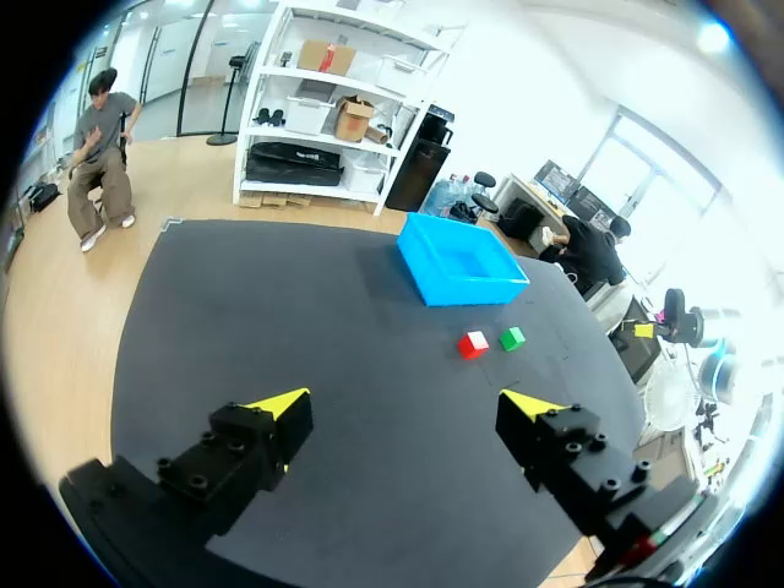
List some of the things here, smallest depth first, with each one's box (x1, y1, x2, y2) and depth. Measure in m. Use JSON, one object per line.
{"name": "red cube", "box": [458, 331, 489, 360], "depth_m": 0.357}
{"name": "green cube", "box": [500, 327, 526, 352], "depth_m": 0.409}
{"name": "blue plastic bin", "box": [397, 213, 529, 306], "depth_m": 0.523}
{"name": "white metal shelf", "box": [245, 124, 401, 157], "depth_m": 1.080}
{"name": "white plastic storage box", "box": [285, 80, 336, 135], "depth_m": 1.113}
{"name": "cardboard box", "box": [334, 96, 374, 142], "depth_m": 1.201}
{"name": "black bag", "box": [246, 142, 342, 186], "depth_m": 1.388}
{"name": "white plastic storage box", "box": [343, 149, 386, 192], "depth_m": 1.666}
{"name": "white metal shelf", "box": [240, 179, 381, 203], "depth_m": 1.727}
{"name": "water bottle", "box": [421, 174, 457, 217], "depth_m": 2.205}
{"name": "computer monitor", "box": [534, 160, 577, 205], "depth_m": 2.434}

